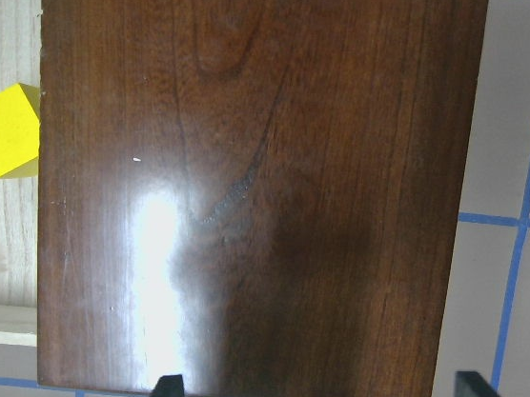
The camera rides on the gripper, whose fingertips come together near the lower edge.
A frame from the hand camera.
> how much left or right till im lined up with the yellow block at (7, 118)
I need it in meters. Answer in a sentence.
The TCP must translate sideways to align with the yellow block at (7, 118), by 0.201 meters to the left.
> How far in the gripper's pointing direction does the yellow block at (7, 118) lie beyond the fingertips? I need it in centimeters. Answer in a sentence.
Along where the gripper points, the separation between its tips and the yellow block at (7, 118) is 15.3 centimeters.
